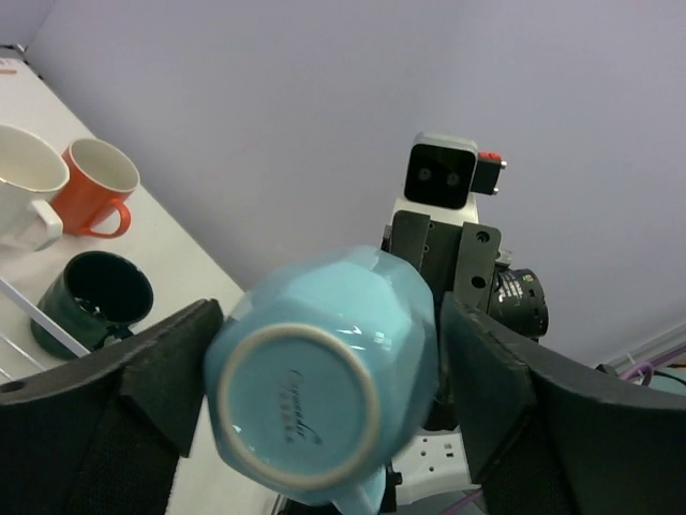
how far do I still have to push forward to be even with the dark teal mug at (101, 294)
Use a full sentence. Measured along the approach axis, the fingertips are short of the dark teal mug at (101, 294) by 19.8 cm.
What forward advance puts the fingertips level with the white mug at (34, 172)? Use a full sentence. Along where the gripper points, the separation between its tips and the white mug at (34, 172) is 27.1 cm.
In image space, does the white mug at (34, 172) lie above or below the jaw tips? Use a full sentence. The white mug at (34, 172) appears above the jaw tips in the photo.
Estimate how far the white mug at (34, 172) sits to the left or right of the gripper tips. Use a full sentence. I need to move sideways to line up with the white mug at (34, 172), and the move is 31.2 cm to the left.
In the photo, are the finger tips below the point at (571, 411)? No.
